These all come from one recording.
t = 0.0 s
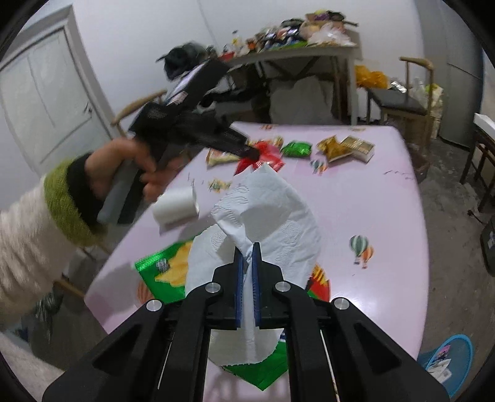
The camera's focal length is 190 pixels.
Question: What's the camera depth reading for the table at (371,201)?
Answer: 11.8 inches

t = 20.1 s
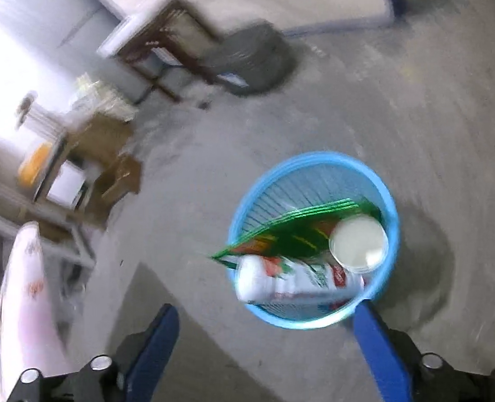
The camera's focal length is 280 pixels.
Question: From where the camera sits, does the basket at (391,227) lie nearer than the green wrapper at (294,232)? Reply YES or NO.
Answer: YES

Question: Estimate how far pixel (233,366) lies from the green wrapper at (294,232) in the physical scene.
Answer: 16.1 inches

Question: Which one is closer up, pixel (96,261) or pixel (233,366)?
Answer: Pixel (233,366)

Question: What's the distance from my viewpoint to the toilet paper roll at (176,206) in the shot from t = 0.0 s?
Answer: 14.6 inches

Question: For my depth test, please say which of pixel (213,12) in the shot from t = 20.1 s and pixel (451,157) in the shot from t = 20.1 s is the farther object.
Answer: Pixel (213,12) in the shot from t = 20.1 s

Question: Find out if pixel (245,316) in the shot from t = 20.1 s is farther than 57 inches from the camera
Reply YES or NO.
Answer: NO

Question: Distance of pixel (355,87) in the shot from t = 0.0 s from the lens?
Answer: 28.0 inches

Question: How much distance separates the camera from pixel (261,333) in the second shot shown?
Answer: 21.9 inches

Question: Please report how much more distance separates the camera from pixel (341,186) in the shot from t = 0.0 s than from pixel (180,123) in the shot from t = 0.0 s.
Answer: 6.9 inches

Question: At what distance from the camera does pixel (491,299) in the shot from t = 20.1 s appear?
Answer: 12.5 inches

